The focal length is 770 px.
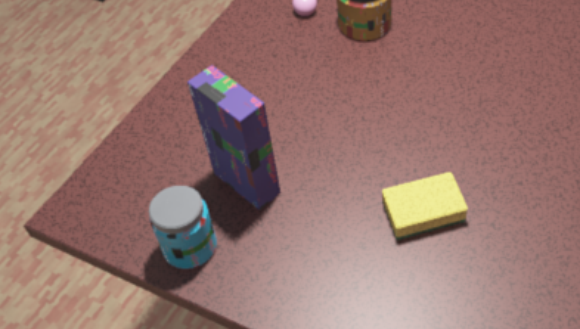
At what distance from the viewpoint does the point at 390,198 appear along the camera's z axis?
1001mm

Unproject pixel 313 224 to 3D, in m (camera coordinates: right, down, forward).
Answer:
(0.032, 0.080, 1.026)

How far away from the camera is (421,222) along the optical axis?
0.976 metres

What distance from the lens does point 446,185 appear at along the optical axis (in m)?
1.004

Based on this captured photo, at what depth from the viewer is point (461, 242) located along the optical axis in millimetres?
984

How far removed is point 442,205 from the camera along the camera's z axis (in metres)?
0.985

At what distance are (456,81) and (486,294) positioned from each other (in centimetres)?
36.4

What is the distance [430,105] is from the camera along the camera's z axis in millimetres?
1133

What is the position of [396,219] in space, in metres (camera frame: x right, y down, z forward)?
(0.136, 0.070, 0.981)

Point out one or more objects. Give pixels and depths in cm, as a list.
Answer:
- sponge [424,205]: 98.8 cm
- jar [182,226]: 93.3 cm
- box [236,136]: 94.1 cm

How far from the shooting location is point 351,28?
1210 mm

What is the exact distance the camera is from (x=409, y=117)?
112.2cm
